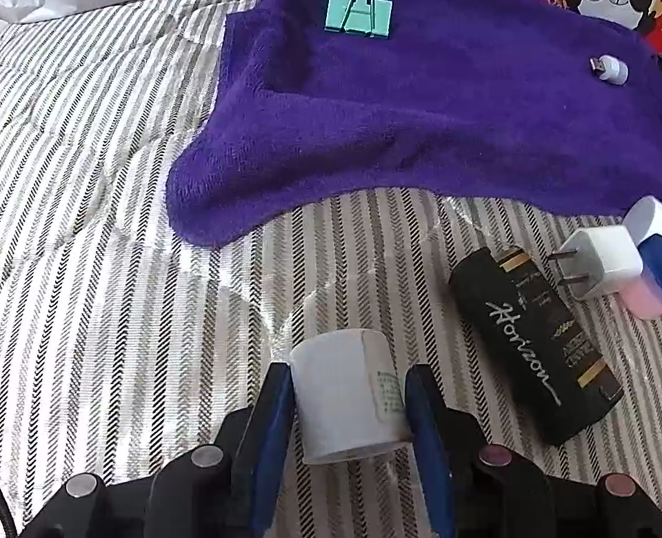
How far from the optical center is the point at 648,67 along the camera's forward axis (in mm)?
269

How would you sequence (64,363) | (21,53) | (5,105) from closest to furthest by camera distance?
1. (64,363)
2. (5,105)
3. (21,53)

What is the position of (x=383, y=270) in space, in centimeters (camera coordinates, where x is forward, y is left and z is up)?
(16.1, -2.0, -0.1)

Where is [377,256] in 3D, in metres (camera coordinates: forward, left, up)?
(0.163, -0.018, 0.005)

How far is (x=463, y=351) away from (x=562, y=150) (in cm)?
9.9

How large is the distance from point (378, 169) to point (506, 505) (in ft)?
0.449

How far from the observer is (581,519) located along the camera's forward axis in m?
0.060

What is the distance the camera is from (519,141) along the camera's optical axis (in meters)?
0.160

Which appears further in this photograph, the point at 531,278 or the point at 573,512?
the point at 531,278

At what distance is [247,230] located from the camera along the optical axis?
0.161 meters

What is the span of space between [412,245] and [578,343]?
7.9 cm

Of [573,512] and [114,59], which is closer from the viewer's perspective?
[573,512]

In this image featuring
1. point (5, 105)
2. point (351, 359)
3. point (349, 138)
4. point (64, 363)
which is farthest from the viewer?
point (5, 105)

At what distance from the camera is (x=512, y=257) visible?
16.0 cm

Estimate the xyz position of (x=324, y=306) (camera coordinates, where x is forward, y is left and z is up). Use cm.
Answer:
(15.0, 0.2, -1.3)

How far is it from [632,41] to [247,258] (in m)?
0.391

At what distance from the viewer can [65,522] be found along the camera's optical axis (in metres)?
0.055

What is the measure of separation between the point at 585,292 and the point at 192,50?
25.0cm

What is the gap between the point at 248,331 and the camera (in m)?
0.142

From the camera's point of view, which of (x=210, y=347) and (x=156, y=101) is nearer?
(x=210, y=347)

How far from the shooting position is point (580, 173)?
0.546 ft

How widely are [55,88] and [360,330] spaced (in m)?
0.229

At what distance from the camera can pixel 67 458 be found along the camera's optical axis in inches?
4.29
